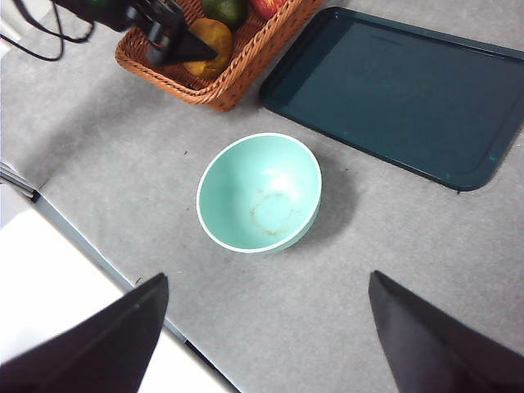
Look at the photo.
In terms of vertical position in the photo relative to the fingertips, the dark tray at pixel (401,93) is further up.
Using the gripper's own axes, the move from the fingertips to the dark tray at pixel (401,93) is 14.0cm to the right, 3.1cm up and 30.0cm forward.
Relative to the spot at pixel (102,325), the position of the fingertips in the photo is higher.
